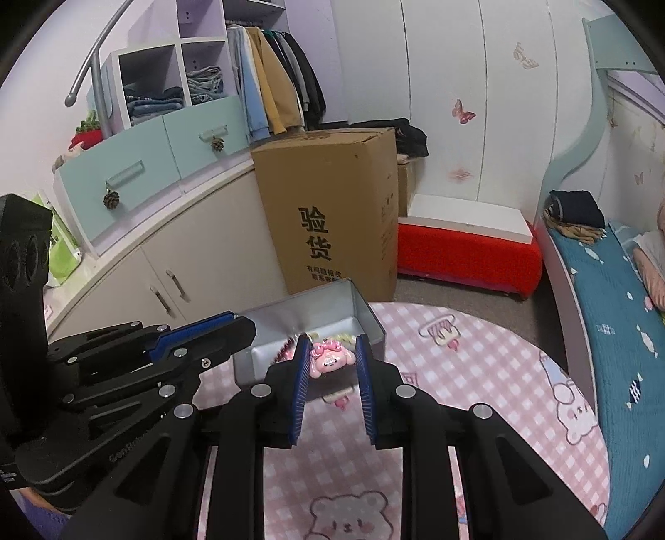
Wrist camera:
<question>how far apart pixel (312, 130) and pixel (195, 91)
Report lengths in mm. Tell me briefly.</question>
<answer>Best guess: 653 millimeters.</answer>
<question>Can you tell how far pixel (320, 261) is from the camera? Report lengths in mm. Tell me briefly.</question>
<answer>The camera is 1004 millimeters from pixel (320, 261).</answer>
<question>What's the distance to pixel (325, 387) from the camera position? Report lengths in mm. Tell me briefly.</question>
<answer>About 240 millimeters from the camera.</answer>
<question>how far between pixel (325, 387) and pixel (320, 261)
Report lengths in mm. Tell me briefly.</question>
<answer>About 785 millimeters.</answer>
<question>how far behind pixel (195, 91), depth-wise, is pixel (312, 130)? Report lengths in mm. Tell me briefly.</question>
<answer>I'd say 511 millimeters.</answer>
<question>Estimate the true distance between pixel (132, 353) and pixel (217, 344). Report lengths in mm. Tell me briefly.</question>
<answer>My estimate is 54 millimeters.</answer>
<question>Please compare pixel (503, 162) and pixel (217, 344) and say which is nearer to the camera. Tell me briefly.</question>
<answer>Pretty sure it's pixel (217, 344).</answer>
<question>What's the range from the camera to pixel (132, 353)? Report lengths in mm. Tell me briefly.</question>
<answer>The camera is 105 millimeters from pixel (132, 353).</answer>
